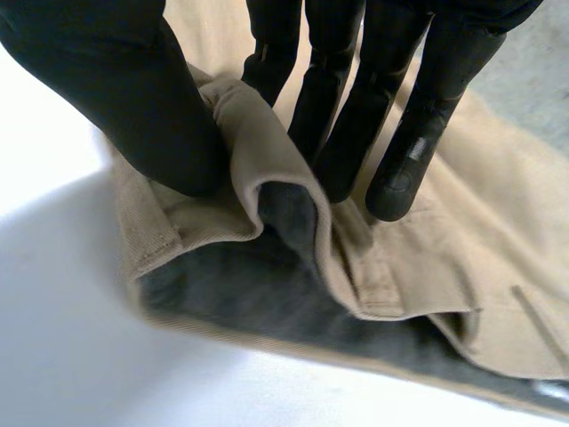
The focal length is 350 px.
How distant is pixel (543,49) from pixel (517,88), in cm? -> 6.6 cm
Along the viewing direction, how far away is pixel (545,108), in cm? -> 60.8 cm
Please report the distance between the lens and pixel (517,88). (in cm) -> 61.5 cm
